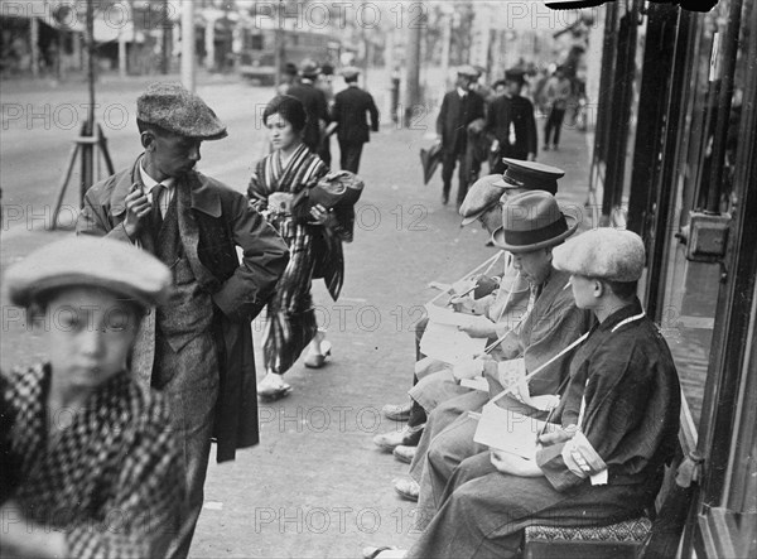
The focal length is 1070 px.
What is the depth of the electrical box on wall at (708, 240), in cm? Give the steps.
Endpoints: (708, 213), (708, 262)
Real size: about 17.2 cm
Size in pixels = 262 - 213 = 49 px
Depth = focal length * real size / size in pixels = 1070 * 17.2 / 49 = 375.6 cm
